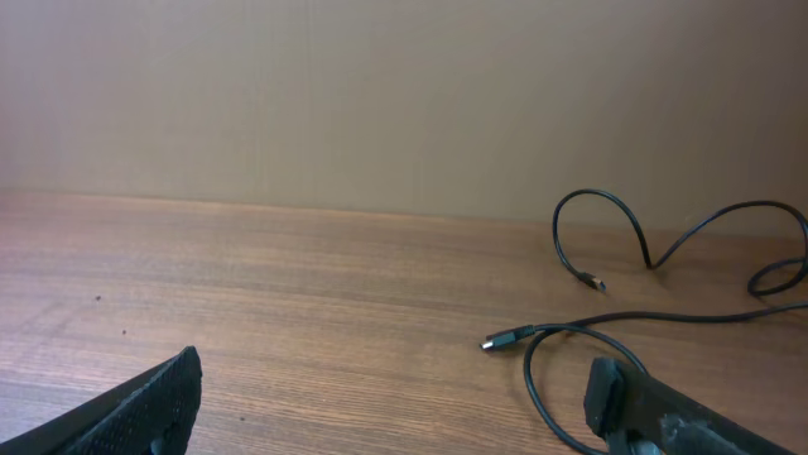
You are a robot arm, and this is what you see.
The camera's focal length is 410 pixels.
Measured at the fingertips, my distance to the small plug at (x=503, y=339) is 30.1 centimeters.
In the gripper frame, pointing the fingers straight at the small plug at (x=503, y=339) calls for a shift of 9.2 centimeters right and 17.6 centimeters down.
